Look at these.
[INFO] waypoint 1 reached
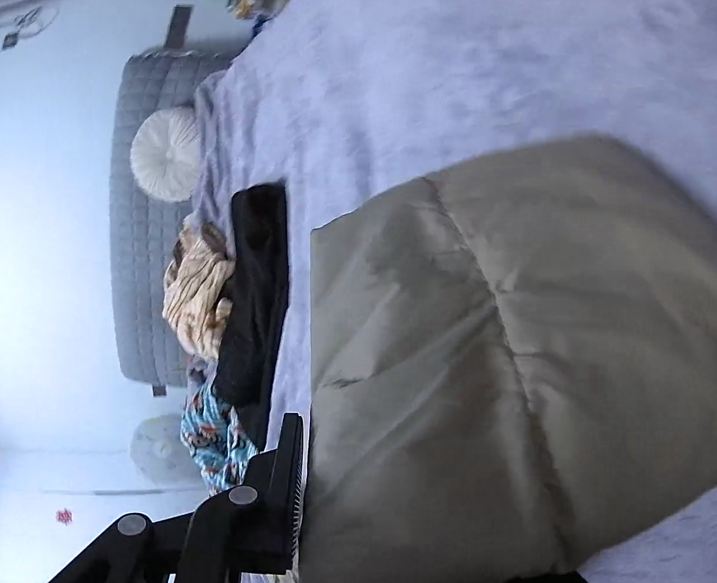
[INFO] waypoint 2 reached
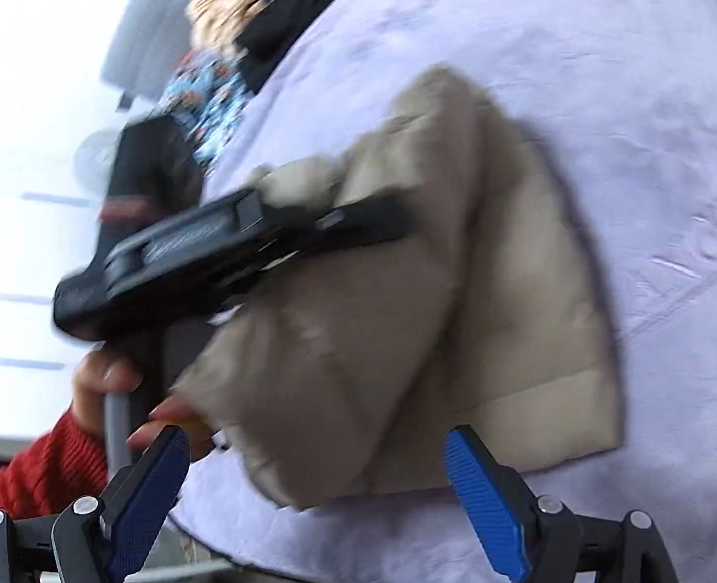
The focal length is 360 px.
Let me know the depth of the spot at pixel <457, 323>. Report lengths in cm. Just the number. 22.2
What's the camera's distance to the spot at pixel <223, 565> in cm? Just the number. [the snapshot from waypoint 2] 143.8
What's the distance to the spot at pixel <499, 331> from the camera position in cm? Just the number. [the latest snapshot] 19.9
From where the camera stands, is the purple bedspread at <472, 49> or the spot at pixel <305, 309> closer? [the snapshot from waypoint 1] purple bedspread at <472, 49>
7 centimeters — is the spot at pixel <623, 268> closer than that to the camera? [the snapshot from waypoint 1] No.
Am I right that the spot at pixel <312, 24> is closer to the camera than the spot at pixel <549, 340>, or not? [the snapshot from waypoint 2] No.
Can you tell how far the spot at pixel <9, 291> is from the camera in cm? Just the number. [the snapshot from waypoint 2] 132.6
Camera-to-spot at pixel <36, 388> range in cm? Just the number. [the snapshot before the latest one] 151.8
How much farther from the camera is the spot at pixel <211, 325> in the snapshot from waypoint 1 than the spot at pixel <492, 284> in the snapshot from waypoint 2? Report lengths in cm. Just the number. 68.8
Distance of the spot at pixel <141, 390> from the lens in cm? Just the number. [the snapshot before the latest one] 188.1
